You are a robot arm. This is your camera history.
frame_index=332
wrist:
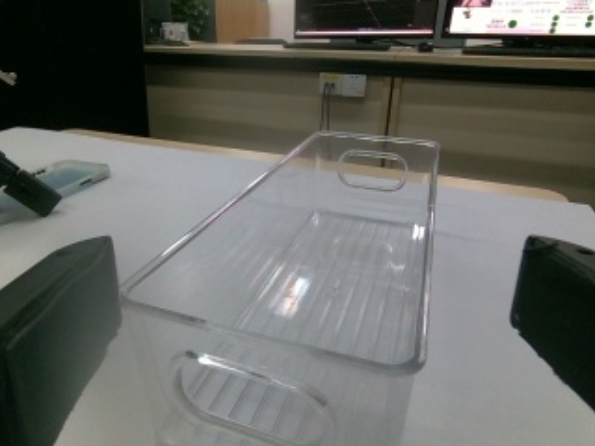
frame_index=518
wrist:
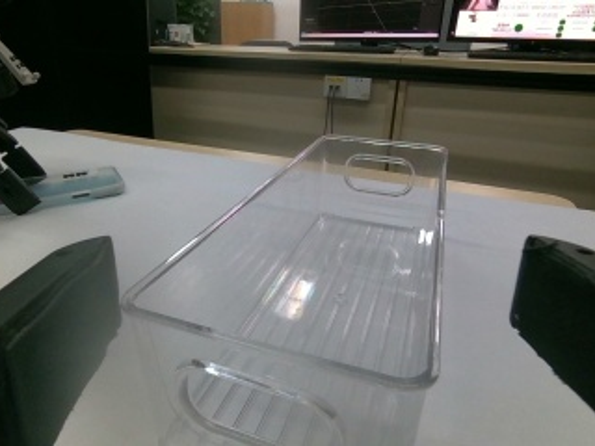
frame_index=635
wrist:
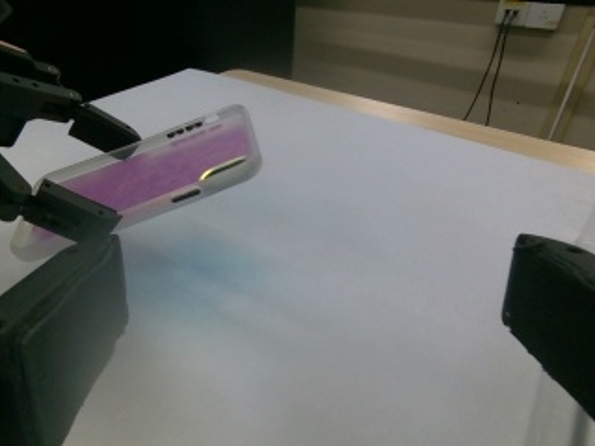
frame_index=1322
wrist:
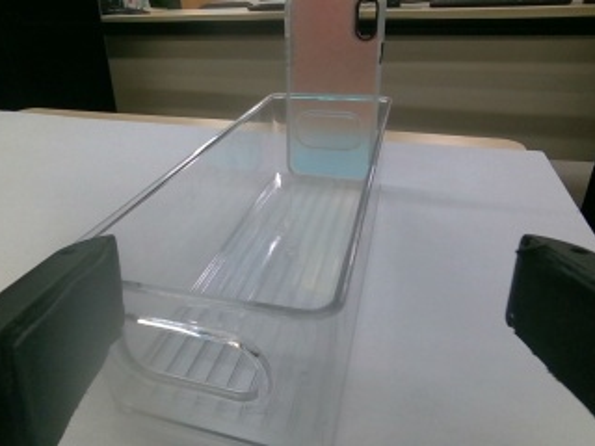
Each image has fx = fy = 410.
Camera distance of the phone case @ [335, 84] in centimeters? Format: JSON {"estimate_cm": 31.9}
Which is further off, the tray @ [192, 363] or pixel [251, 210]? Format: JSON {"estimate": "pixel [251, 210]"}
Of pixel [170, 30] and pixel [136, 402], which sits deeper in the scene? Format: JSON {"estimate": "pixel [170, 30]"}
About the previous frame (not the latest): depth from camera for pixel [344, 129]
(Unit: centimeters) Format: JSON {"estimate_cm": 44.9}
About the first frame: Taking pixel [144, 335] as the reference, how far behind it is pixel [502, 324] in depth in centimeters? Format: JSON {"estimate_cm": 10.7}
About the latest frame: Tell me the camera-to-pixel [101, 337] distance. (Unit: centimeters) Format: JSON {"estimate_cm": 7.9}
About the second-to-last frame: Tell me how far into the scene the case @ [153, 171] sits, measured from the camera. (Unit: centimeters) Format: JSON {"estimate_cm": 23.4}
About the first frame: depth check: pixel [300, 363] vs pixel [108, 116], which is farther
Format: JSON {"estimate": "pixel [108, 116]"}
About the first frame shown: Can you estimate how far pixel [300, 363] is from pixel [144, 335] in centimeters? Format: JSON {"estimate_cm": 5.5}
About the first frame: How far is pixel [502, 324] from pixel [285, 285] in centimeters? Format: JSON {"estimate_cm": 13.1}
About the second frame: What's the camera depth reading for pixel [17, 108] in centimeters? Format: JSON {"estimate_cm": 136.4}
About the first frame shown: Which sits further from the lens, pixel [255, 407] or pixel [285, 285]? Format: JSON {"estimate": "pixel [285, 285]"}
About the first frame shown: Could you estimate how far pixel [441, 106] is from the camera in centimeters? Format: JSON {"estimate_cm": 144.7}
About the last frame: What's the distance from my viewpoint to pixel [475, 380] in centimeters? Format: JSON {"estimate_cm": 18.2}
